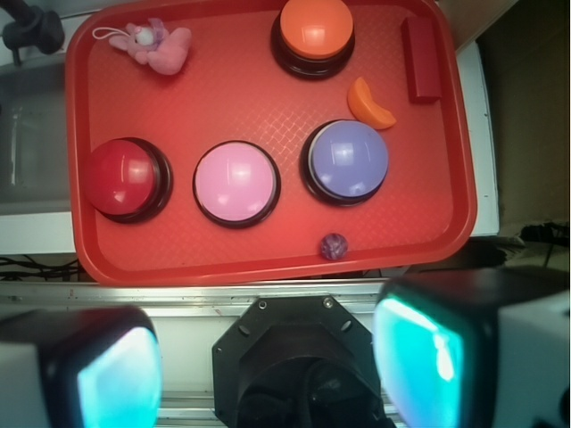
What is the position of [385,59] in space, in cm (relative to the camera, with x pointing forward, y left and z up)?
(32.0, -12.9, 17.9)

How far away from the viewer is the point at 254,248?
313 mm

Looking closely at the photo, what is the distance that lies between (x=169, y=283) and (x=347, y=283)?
0.611 feet

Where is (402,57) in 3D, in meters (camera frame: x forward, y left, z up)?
(0.320, -0.148, 0.182)

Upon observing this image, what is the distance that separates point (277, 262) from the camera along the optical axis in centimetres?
30.9

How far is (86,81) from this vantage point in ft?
1.033

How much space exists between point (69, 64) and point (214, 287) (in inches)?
11.59

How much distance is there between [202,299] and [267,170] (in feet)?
0.495

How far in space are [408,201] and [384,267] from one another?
0.076 meters

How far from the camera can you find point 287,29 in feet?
0.938

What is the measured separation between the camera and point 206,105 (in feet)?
1.036

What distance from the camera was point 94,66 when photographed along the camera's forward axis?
1.038 feet

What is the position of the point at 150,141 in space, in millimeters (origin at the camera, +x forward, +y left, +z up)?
(314, 131, 83)

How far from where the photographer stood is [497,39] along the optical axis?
303 mm

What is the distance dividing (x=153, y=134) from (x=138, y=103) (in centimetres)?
3.9

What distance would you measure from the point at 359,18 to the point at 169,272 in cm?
35.3

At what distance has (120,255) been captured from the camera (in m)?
0.313

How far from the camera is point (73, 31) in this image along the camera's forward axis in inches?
12.69
